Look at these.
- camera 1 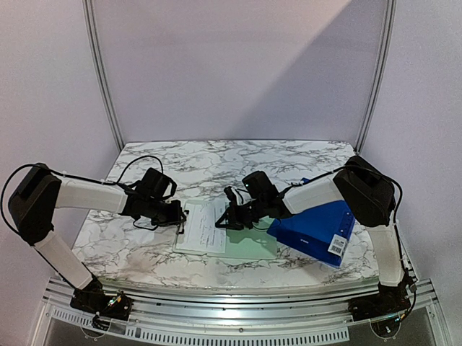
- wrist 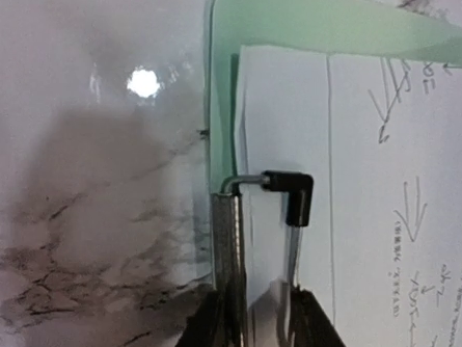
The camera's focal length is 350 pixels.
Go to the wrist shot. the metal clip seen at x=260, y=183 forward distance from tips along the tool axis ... 2.2 cm
